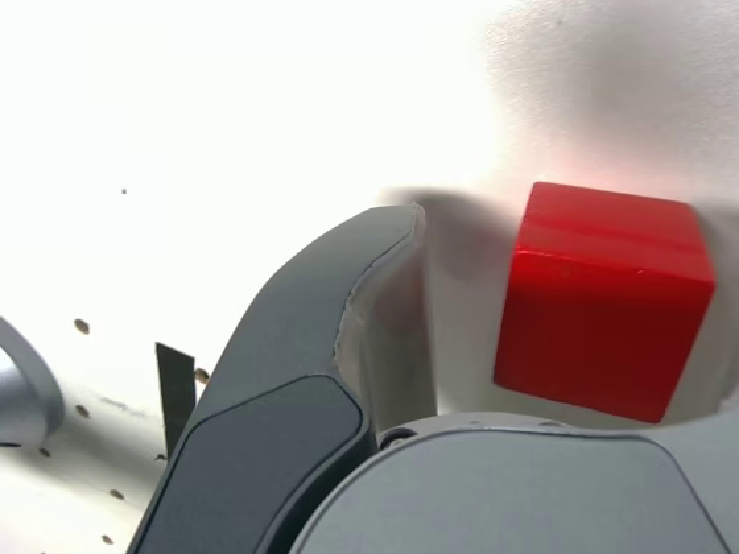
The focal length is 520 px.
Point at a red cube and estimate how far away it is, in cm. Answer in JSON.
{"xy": [611, 286], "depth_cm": 10.6}
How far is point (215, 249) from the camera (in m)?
0.188
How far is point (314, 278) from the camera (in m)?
0.093
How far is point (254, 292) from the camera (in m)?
0.193
